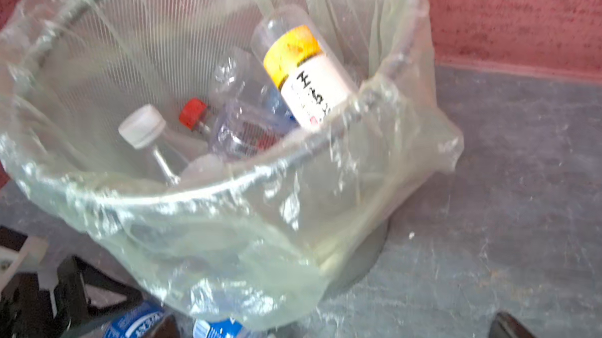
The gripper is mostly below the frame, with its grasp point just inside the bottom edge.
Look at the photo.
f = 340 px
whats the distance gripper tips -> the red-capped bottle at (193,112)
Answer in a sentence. It measures 0.299 m.
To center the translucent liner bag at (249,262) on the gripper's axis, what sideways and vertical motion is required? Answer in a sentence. In the tool frame, pointing the fingers straight at the translucent liner bag at (249,262) calls for a shift of 0.040 m left and 0.043 m down.
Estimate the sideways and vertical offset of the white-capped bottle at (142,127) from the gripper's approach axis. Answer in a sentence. The in-plane displacement from the gripper axis to the white-capped bottle at (142,127) amounts to 0.144 m left and 0.022 m down.
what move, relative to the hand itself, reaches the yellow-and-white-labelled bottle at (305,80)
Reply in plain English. To get to the yellow-and-white-labelled bottle at (305,80): 0.015 m left, 0.008 m up and 0.198 m forward.
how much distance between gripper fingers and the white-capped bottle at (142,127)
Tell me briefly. Approximately 0.234 m.
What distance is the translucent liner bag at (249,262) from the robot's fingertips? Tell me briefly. Estimated at 0.091 m.
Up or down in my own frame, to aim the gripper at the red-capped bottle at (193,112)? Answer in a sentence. In the end effector's frame, the vertical direction toward the red-capped bottle at (193,112) is down.
